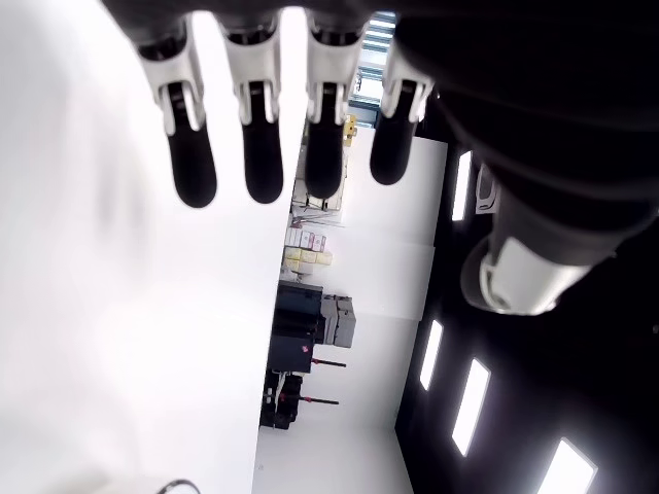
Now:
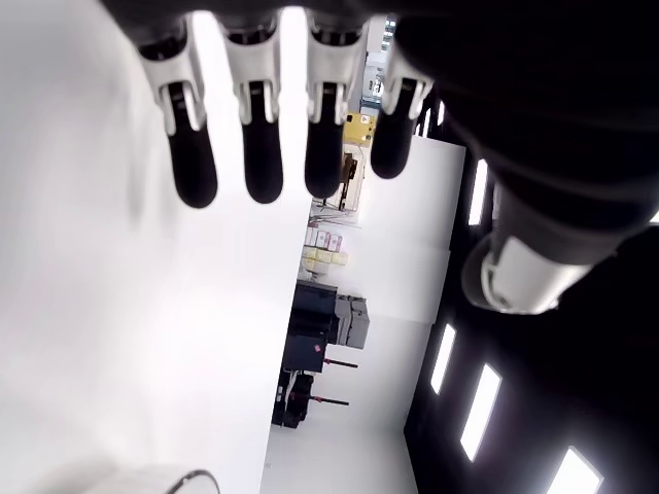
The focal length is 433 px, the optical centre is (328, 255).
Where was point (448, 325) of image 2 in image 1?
[435, 321]
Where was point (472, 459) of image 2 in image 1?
[464, 454]
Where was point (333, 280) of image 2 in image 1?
[318, 280]
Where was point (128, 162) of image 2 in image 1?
[99, 193]
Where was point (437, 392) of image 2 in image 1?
[426, 389]
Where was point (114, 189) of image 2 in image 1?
[88, 221]
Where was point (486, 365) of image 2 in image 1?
[475, 361]
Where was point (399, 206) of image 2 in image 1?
[382, 204]
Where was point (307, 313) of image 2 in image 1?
[292, 313]
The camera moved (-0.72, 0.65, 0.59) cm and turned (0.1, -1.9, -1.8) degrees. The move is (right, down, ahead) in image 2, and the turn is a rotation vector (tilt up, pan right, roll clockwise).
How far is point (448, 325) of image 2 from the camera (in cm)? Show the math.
Same point in image 1: (435, 321)
Lens distortion: small
Corrected for the turn = (435, 321) rotated by (-0.1, 1.9, 1.8) degrees = (448, 326)
Disparity in y = 326 − 325 = 1 px, too small to triangulate
Depth by eye ≈ 441.5 cm
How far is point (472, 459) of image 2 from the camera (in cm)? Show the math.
Same point in image 1: (464, 454)
Lens distortion: too large to triangulate
Depth by eye ≈ 322.2 cm
